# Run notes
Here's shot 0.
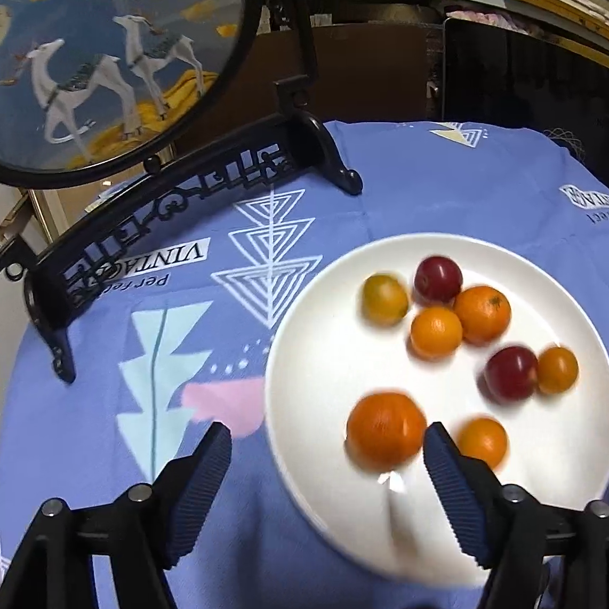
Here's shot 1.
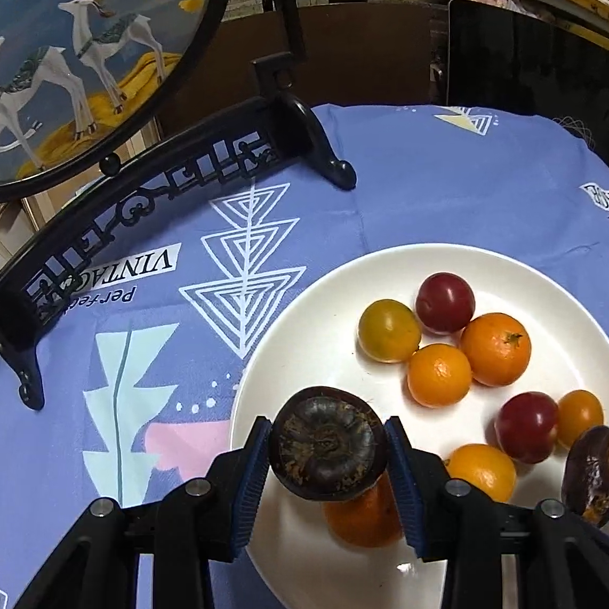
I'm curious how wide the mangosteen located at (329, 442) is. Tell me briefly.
Something like 0.040 meters.

